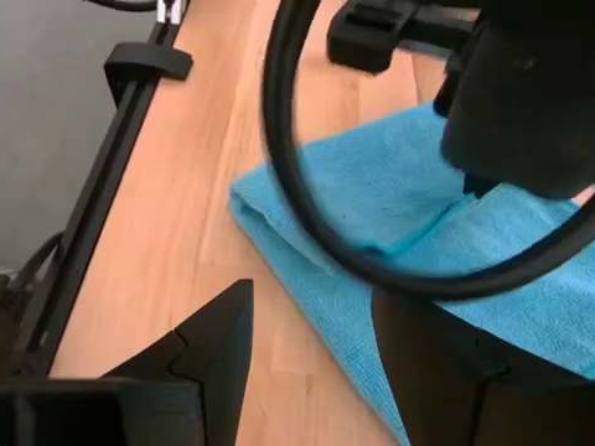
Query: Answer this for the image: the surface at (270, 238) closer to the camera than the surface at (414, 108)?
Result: yes
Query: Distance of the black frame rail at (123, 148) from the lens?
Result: about 10.1 inches
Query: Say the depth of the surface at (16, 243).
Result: about 8.3 inches
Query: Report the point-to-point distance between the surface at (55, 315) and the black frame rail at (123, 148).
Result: about 4.5 inches
